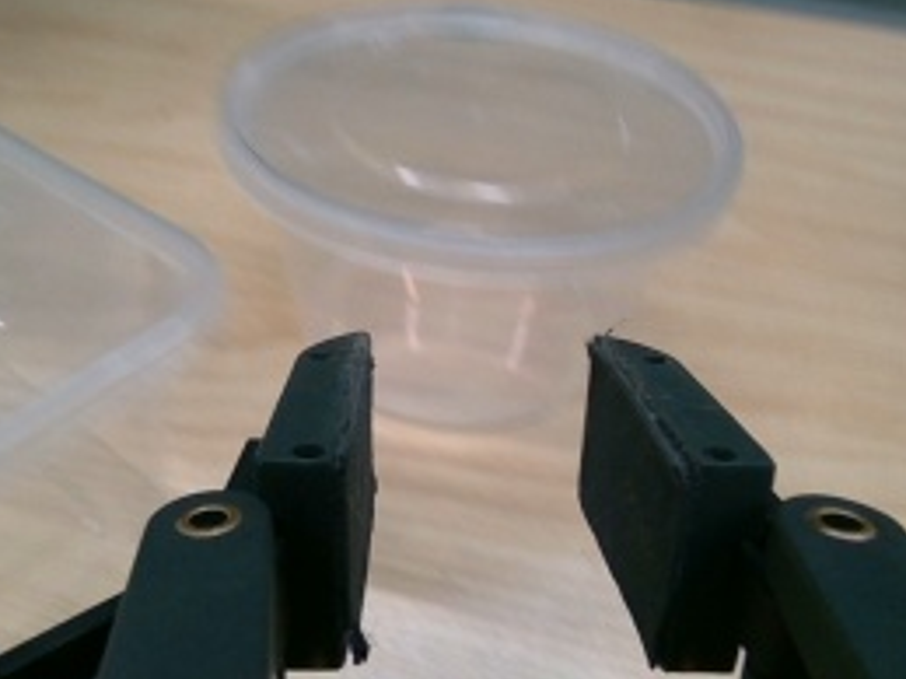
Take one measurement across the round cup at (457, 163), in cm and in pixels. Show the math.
Real size ≈ 11.2 cm
Edge pixels: (313, 339), (571, 26)
Apparent size = √((571 - 313)² + (339 - 26)²) = 406 px
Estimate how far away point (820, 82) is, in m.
0.36
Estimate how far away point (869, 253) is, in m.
0.26
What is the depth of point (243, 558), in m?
0.07
